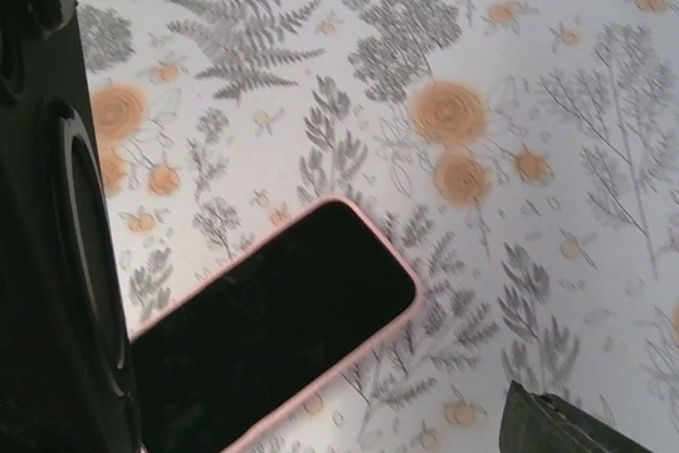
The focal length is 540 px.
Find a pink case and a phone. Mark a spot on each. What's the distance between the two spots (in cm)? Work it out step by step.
Pink case: at (286, 409), depth: about 24.3 cm
Phone: at (308, 300), depth: about 25.9 cm
Gap across the image: about 4.9 cm
Depth gap = 25.9 - 24.3 = 1.6 cm
Total distance = sqrt(gap across the image^2 + depth gap^2) = sqrt(4.9^2 + 1.6^2) = 5.2 cm
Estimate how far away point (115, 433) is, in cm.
9.0
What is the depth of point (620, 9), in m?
0.317
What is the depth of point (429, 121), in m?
0.301
